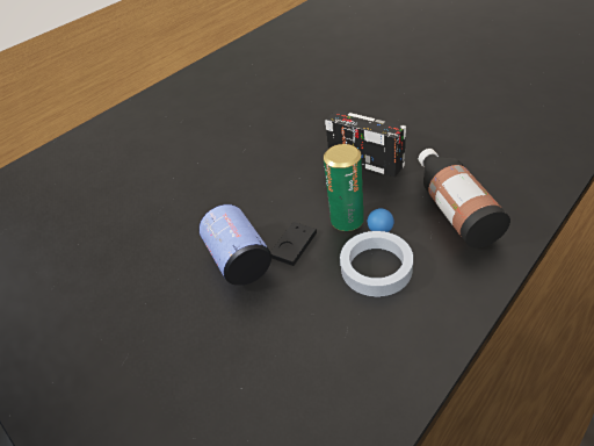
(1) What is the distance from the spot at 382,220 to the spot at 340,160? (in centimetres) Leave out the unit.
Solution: 11.5
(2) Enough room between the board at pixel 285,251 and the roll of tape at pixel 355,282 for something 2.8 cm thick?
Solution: yes
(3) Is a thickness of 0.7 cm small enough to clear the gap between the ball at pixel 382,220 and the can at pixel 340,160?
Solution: yes
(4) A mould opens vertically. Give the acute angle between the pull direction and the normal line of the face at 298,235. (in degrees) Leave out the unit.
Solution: 1
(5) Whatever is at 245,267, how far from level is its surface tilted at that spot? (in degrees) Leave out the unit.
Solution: 90
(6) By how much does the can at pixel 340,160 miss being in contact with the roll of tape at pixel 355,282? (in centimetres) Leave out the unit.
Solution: 3.0
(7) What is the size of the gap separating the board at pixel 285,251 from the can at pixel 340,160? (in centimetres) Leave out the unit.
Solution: 2.7
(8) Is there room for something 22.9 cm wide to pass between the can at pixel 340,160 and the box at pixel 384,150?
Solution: no
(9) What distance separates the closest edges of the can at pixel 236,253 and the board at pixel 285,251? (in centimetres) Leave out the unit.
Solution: 1.3
